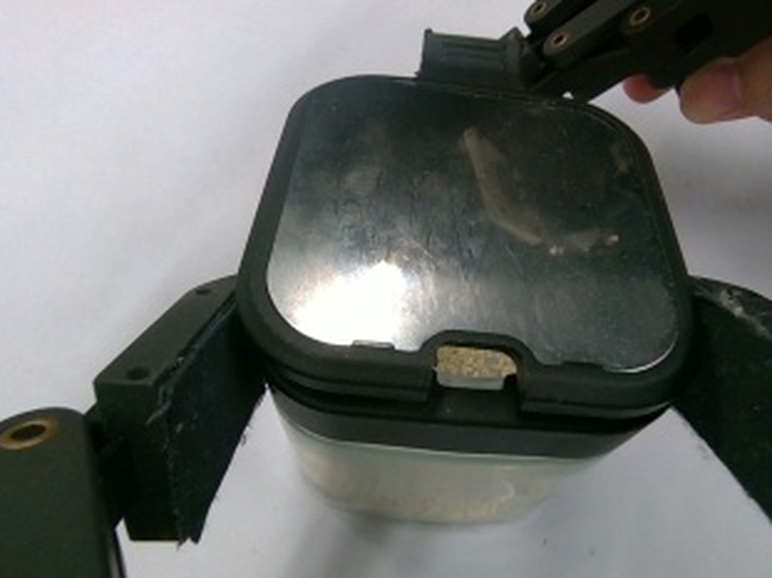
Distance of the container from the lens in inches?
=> ~3.2 inches
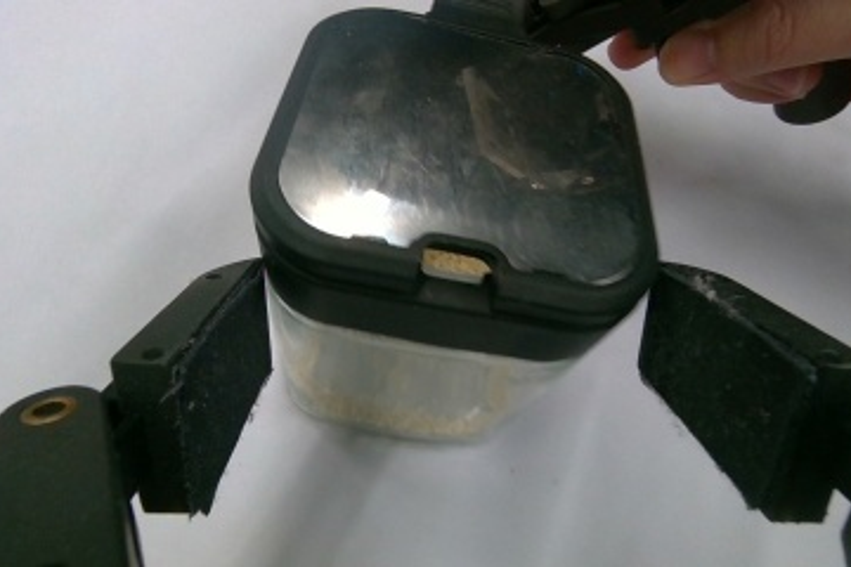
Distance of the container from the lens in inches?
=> ~3.9 inches
